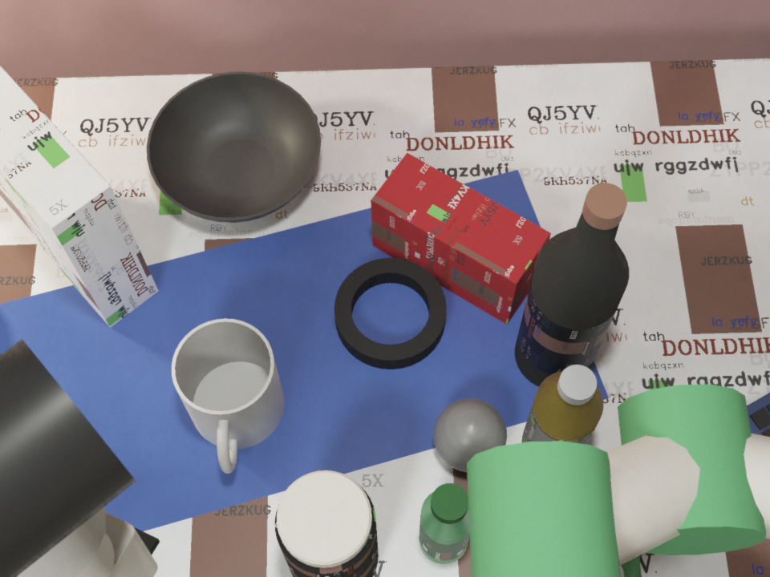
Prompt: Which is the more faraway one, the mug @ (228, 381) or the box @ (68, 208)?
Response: The mug

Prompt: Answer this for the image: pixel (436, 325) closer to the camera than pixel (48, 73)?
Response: Yes

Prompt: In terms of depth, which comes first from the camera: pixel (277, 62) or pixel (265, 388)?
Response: Pixel (265, 388)

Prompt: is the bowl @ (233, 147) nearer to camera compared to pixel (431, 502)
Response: No

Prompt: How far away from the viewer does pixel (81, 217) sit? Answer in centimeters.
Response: 93.6 cm

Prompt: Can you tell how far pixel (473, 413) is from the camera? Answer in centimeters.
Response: 99.8 cm

